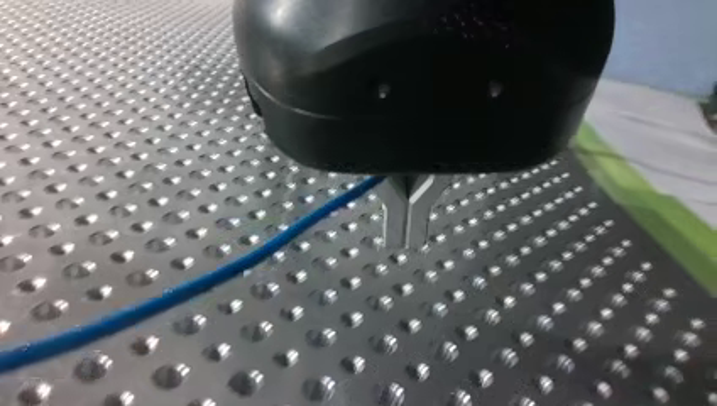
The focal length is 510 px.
Operator: distance camera the spot at [115, 68]
I need it in millimetres.
Robot: 353 mm
Operator: I want the one farther from the camera, the spot at [673, 315] or the spot at [469, 383].
Robot: the spot at [673, 315]
Operator: 80 mm: is the spot at [256, 291] farther than that from the camera? (Y/N)
Robot: Y
Operator: For this image, determine the depth of the spot at [383, 308]. I need it in millimetres.
Robot: 179 mm
Operator: Find the distance between the spot at [54, 268] and the camera. I need it in millimetres.
Robot: 167 mm
Operator: Is the spot at [54, 310] less than 370 mm out from the lens? (Y/N)
Robot: Y
Operator: Calculate the distance from the spot at [469, 383] to the spot at [673, 315]. I need it in millimetres.
Robot: 108 mm
